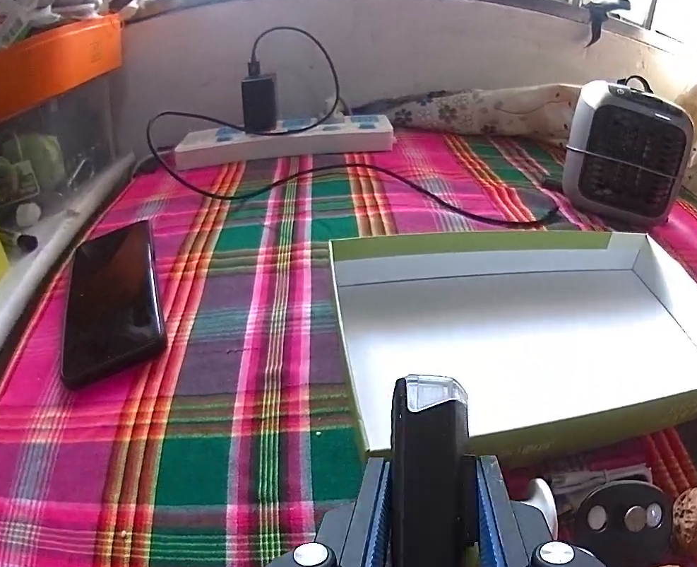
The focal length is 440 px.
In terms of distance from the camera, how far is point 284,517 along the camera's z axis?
16.2cm

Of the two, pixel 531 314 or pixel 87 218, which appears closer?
pixel 531 314

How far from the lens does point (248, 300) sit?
0.911 ft

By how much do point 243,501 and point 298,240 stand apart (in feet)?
0.666

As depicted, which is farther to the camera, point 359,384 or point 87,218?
point 87,218

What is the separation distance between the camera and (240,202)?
0.391 meters

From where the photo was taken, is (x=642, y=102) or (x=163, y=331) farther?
(x=642, y=102)

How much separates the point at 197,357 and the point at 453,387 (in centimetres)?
17.1

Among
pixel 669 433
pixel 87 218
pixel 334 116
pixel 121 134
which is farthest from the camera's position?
pixel 121 134

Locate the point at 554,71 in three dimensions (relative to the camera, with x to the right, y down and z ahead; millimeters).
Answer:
(285, -333, 546)

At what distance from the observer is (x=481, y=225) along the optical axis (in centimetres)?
34.5

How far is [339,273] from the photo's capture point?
0.272 meters

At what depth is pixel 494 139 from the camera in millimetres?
549

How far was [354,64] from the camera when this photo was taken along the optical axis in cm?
54.8

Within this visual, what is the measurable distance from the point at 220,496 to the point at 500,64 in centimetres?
61.6

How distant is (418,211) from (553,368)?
183 mm

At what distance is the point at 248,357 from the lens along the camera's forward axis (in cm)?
23.6

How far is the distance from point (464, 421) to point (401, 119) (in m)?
0.524

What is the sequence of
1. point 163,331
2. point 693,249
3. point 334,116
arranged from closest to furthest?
point 163,331, point 693,249, point 334,116

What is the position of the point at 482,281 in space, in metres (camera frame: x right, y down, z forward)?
(0.088, -0.003, 0.280)

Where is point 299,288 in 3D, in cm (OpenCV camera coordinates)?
(-3.2, 0.2, 28.4)

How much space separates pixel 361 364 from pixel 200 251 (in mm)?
173

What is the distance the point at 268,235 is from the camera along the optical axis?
339 millimetres
